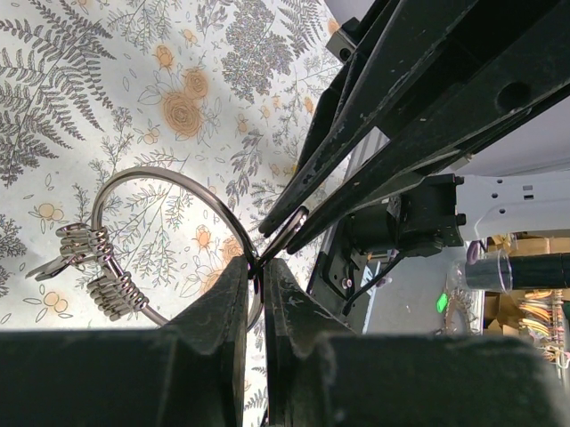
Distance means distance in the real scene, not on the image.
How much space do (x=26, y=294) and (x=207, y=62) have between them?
0.276m

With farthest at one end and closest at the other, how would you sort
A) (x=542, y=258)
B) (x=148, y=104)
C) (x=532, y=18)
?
(x=542, y=258)
(x=148, y=104)
(x=532, y=18)

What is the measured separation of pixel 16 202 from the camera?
0.243 metres

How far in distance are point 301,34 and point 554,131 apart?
45.9 centimetres

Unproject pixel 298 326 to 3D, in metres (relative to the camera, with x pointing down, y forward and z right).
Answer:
(0.023, 0.077, 0.003)

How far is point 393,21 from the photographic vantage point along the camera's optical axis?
11.1 cm

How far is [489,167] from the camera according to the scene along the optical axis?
29.08 inches

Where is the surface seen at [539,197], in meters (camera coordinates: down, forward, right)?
(-0.016, 0.393, 0.254)

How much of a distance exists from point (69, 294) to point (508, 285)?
0.782m

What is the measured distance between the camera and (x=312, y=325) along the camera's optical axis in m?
0.079

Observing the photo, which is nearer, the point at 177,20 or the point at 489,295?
the point at 177,20

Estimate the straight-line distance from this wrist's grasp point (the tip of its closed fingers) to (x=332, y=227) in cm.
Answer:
37.2

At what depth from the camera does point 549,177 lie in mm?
398

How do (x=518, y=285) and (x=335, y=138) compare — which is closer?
(x=335, y=138)

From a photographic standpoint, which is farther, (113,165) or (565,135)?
(565,135)

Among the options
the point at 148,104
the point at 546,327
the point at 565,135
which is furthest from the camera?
the point at 546,327

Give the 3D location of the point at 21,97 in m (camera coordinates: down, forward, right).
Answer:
(-0.081, 0.256, -0.183)

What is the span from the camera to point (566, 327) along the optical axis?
3570mm

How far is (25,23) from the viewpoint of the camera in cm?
26.6

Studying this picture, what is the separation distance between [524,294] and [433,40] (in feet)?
12.064

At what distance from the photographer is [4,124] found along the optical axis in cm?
24.5

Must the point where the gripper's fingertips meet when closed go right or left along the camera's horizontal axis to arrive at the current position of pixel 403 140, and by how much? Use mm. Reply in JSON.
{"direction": "right", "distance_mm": 46}

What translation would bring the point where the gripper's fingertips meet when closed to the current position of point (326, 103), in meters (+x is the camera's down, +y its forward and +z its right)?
(-0.067, 0.016, 0.027)

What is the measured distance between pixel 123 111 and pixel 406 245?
1.117 ft

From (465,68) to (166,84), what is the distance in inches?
11.31

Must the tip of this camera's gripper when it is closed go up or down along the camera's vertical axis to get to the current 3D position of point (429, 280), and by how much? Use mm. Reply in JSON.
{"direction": "down", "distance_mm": 103}

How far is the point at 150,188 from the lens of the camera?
1.051ft
